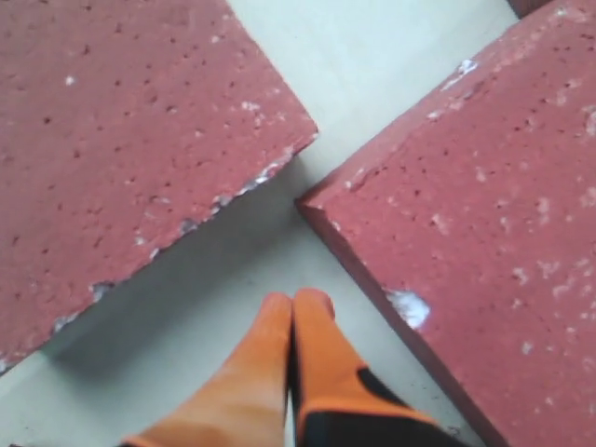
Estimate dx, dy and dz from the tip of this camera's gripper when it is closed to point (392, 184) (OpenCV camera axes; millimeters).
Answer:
(27, -38, 9)

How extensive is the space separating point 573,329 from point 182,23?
0.141m

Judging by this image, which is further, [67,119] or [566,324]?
[566,324]

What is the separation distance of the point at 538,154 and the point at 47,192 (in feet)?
0.443

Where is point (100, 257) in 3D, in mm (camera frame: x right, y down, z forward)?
(-49, 13, 116)

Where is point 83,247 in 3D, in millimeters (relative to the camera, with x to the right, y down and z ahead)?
(-53, 11, 116)

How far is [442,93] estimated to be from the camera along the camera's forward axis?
153 mm

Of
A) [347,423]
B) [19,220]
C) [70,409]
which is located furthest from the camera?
[70,409]

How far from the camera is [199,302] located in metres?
0.169

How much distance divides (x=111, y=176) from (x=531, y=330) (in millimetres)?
125

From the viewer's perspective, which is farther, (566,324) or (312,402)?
(566,324)

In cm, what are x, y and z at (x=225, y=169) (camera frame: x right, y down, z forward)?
(-1.9, -0.9, 12.0)

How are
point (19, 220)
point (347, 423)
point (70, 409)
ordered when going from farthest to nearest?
point (70, 409) > point (19, 220) > point (347, 423)

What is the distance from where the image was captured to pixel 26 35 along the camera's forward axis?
0.373ft

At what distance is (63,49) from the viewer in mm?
115

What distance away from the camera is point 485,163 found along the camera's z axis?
133 mm

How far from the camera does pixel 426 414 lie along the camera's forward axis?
18.3cm

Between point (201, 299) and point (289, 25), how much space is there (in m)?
0.108

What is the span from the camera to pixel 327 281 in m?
0.176

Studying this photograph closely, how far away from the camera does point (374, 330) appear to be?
179 mm

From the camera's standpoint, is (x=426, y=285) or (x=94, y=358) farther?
(x=94, y=358)

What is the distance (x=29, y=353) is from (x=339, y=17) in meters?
0.151

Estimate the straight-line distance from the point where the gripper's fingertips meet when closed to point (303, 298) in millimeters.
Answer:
15

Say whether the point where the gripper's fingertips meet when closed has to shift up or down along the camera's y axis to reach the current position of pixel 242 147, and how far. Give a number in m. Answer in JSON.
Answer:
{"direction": "up", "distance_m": 0.047}

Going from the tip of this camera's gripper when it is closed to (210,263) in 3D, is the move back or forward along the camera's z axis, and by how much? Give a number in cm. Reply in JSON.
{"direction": "forward", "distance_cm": 5.0}

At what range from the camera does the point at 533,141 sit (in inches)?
5.34
